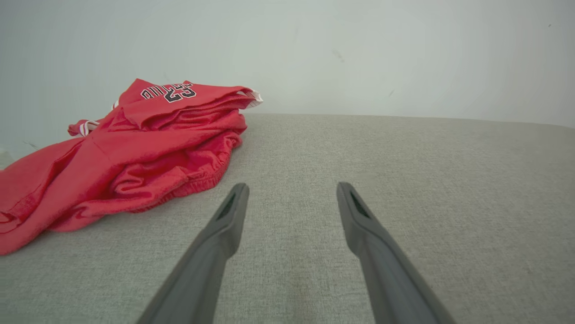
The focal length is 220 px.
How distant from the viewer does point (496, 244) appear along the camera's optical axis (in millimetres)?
178

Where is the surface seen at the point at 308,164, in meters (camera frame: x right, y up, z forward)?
(0.026, -0.010, 0.258)

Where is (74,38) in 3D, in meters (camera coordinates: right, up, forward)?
(-0.466, 0.260, 0.457)

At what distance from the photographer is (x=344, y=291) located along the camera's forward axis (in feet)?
0.489

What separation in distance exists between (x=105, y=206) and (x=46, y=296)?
0.231ft

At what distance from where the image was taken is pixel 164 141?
20.1cm

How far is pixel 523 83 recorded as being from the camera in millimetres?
599

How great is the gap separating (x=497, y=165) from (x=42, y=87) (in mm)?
919

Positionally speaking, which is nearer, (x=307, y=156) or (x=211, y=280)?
(x=211, y=280)

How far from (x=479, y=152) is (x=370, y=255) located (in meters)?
0.333

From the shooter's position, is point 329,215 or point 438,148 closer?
point 329,215

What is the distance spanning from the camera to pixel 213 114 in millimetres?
244

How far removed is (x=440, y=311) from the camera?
1.98 inches

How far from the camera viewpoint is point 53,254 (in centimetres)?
16.6

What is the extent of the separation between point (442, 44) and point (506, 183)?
43.8 cm

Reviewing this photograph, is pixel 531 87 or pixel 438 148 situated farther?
pixel 531 87

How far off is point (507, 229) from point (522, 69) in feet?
2.208

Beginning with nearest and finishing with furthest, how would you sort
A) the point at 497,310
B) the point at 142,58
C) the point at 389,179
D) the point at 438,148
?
the point at 497,310, the point at 389,179, the point at 438,148, the point at 142,58

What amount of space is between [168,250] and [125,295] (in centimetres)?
3.8

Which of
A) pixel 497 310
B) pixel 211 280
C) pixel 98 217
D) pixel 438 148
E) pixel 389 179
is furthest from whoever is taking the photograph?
pixel 438 148

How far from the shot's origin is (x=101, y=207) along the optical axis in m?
0.165

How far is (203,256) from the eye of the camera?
6.9 cm

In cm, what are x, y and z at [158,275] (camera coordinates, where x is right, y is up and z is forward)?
(-9.2, -8.6, 15.6)
